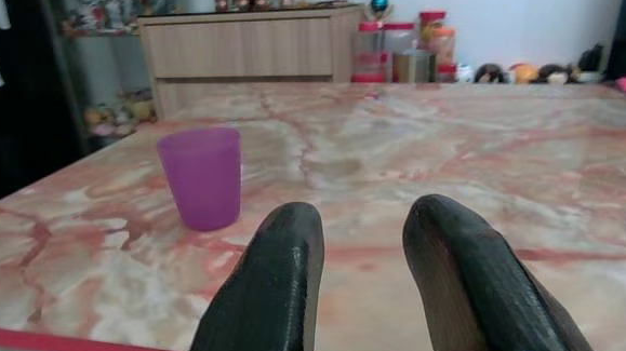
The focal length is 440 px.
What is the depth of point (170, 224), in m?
0.391
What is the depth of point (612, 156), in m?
0.517
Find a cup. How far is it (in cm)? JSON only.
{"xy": [213, 201], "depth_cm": 36.3}
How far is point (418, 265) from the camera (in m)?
0.096
